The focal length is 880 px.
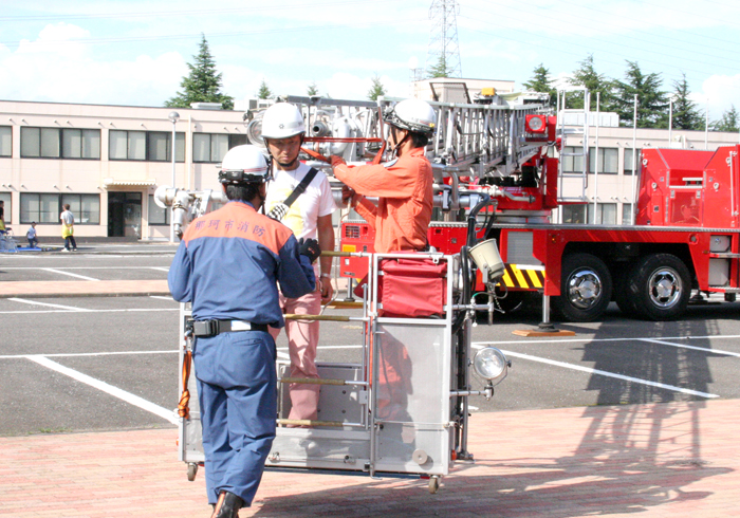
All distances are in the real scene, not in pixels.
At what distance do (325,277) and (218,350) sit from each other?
1.18 m

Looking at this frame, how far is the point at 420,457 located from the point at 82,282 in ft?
51.3

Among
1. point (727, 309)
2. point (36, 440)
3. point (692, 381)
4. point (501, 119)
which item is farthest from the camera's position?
point (727, 309)

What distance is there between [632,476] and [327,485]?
6.80 feet

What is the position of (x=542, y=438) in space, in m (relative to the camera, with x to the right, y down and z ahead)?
(1.37, 1.42, 6.97)

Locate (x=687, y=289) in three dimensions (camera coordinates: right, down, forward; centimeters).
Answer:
(542, 51, 1498)

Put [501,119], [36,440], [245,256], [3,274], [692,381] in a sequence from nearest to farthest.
1. [245,256]
2. [36,440]
3. [692,381]
4. [501,119]
5. [3,274]

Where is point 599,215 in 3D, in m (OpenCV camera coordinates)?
(12.26, -2.34, 46.84)

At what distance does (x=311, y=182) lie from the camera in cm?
519

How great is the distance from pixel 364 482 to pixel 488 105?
8.64 metres

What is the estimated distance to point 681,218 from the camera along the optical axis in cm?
1614

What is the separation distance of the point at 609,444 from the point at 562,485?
131 centimetres

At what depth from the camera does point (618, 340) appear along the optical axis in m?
12.5

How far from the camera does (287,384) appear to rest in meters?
5.27

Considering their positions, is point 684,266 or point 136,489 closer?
point 136,489

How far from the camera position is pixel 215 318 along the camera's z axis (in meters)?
4.29

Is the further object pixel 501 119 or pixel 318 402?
pixel 501 119

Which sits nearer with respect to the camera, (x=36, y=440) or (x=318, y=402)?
(x=318, y=402)

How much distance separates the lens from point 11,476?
217 inches

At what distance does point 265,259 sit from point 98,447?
279 cm

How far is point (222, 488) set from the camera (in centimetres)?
422

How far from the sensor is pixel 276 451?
4.85 metres

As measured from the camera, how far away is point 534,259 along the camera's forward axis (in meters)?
13.8
